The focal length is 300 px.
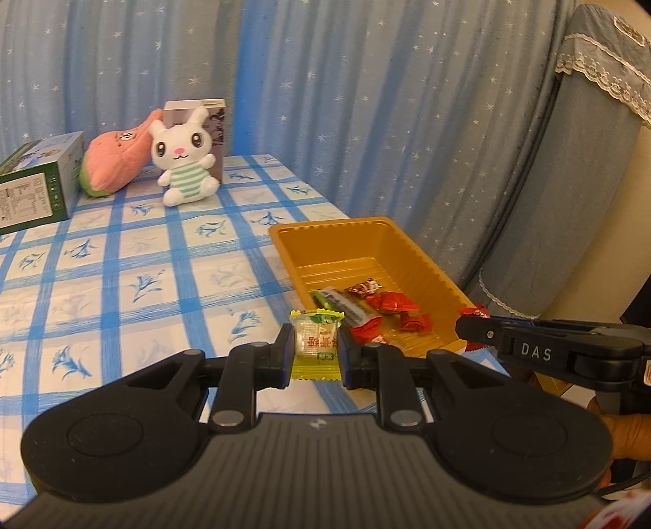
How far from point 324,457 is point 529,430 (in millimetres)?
45

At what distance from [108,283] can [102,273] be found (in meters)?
0.029

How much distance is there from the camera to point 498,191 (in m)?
1.093

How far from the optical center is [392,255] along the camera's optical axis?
1.606ft

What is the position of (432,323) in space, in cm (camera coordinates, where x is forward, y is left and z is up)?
(40.8, -16.5, -9.5)

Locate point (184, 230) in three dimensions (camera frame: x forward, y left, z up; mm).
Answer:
(496, 232, 47)

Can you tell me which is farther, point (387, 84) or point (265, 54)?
point (387, 84)

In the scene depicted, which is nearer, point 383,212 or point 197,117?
point 197,117

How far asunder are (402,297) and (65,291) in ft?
1.592

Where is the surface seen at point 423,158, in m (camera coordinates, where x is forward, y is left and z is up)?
(1.012, -0.383, 0.359)

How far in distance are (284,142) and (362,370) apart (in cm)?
86.9

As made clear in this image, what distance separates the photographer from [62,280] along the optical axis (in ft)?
1.123

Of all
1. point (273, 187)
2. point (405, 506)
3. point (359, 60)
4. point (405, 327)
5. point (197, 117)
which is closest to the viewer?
point (405, 506)

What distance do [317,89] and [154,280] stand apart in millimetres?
671

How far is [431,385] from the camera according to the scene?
0.283ft

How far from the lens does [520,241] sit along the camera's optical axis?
1.001 metres

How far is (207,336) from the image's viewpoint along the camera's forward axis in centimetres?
34.1

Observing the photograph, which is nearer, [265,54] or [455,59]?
[265,54]

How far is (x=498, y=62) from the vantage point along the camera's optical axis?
2.683 feet

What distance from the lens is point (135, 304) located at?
0.352 metres

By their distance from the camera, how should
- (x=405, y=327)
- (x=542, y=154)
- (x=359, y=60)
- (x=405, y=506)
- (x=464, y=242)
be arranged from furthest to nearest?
(x=464, y=242)
(x=542, y=154)
(x=359, y=60)
(x=405, y=327)
(x=405, y=506)

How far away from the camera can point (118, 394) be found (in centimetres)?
6.0

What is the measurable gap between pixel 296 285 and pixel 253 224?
0.236m
